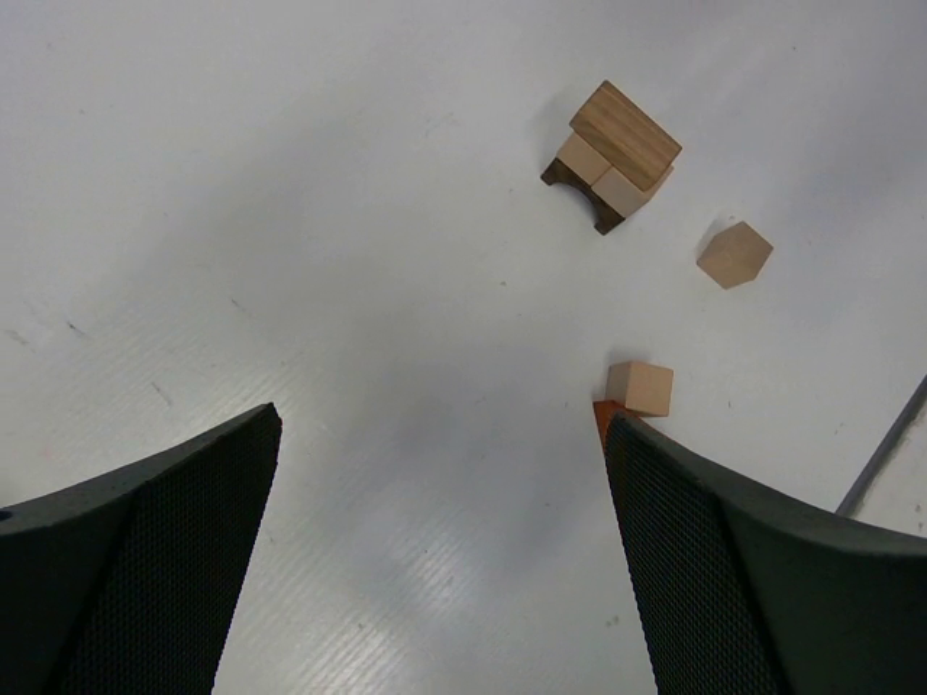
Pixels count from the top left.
Operator: If the goal is to get the brown rectangular block at x=623, y=133 nearer the photo's vertical midline, should I tap its left or right side?
Robot: right
Operator: After mirroring the image top-to-bottom, on which side of the gripper, left or right, would the tan cube at x=639, y=384 sit?
Robot: right
